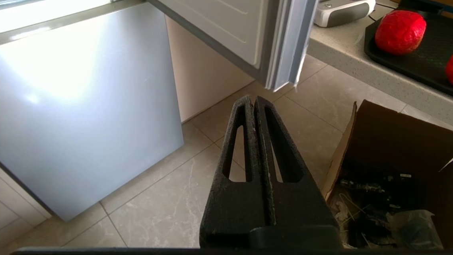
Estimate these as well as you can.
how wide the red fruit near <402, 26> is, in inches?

roughly 3.0 inches

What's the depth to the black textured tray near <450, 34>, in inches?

roughly 22.7 inches

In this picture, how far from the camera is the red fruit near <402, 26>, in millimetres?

roughly 461 millimetres

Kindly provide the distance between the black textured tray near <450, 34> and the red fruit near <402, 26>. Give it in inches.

roughly 8.7 inches

